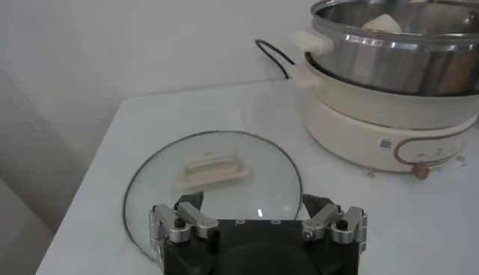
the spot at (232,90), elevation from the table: 0.0 centimeters.
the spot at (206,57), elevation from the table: 8.4 centimeters.
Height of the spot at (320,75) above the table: 13.9 centimeters.
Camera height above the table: 31.7 centimeters.
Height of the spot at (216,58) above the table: 7.6 centimeters.
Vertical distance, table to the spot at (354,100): 12.1 centimeters.
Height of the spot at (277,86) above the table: 0.0 centimeters.
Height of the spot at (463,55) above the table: 19.9 centimeters.
